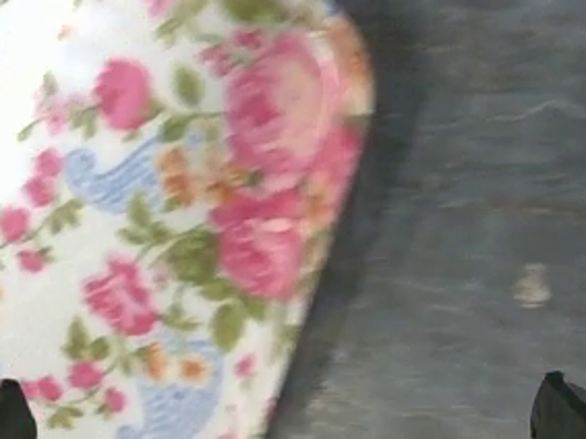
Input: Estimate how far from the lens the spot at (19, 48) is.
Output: around 0.214 m
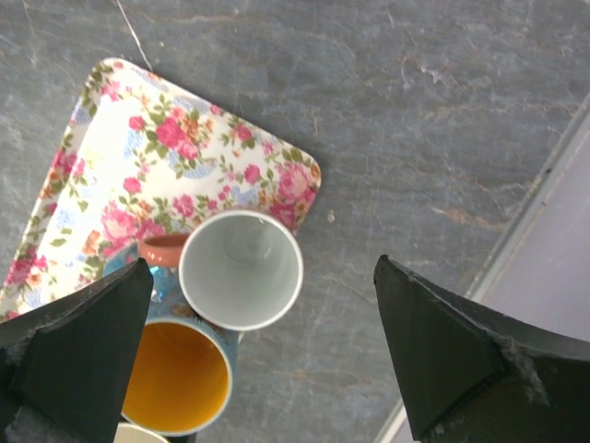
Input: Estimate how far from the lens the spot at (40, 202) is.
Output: around 0.328 m
